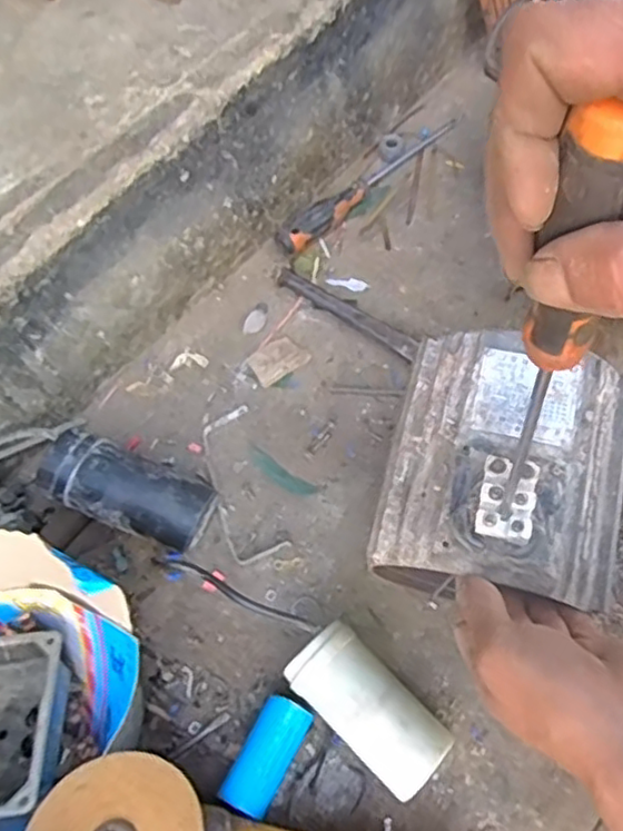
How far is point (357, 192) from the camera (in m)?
0.695
